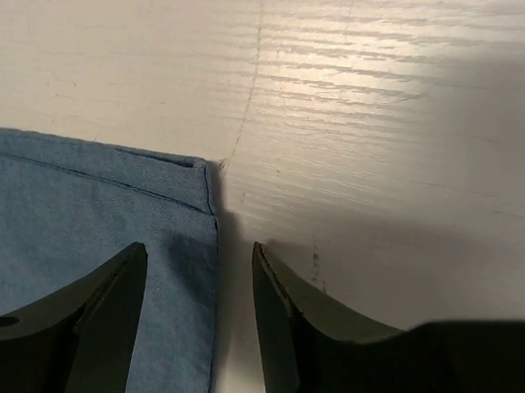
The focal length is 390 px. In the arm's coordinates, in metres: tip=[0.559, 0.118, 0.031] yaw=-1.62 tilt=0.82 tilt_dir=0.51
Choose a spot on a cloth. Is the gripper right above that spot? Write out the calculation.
Cloth: pixel (11, 214)
Going straight down, the gripper lands at: (212, 243)
Error right in the image ≈ -0.131 m
Error up in the image ≈ -0.003 m
Image right, in the arm's axes = (cos(yaw), sin(yaw)) = (cos(-1.62), sin(-1.62)) = (-0.049, -0.999)
Image up, in the arm's axes = (-sin(yaw), cos(yaw)) = (0.999, -0.049)
Move = error right * image right + error up * image up = -0.131 * (-0.049, -0.999) + (-0.003) * (0.999, -0.049) = (0.003, 0.131) m
New position = tip + move = (0.559, 0.118) + (0.003, 0.131) = (0.562, 0.249) m
Distance to move = sqrt(0.003^2 + 0.131^2) = 0.131 m
Lined up (within 0.02 m)? 0.131 >= 0.02, so no
